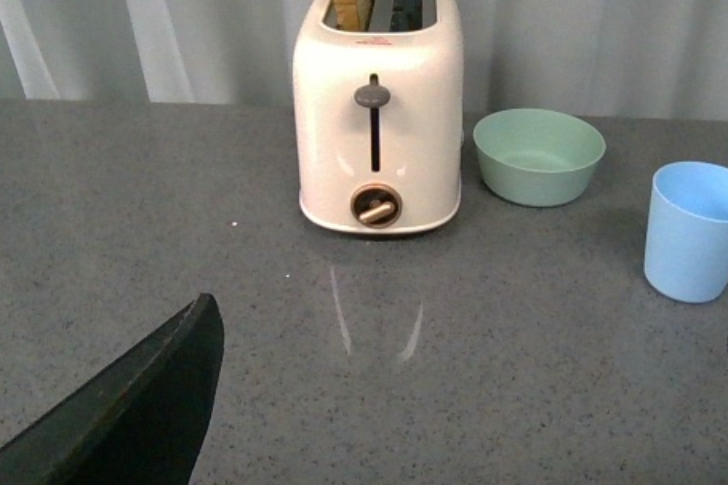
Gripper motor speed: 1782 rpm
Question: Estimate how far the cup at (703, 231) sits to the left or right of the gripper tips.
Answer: Around 18.5 centimetres right.

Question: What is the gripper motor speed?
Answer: The gripper motor speed is 1782 rpm.

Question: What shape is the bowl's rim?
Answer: Round

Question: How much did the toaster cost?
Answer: I can't tell the toaster's price from a photo.

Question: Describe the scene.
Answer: A cream toaster with a grey lever and a bronze-coloured knob stands on a speckled grey surface, with something brown in its slot. To its right are a pale green bowl and a light blue cup, and a pale curtain hangs behind. A dark object, probably part of the gripper, juts in at the lower left.

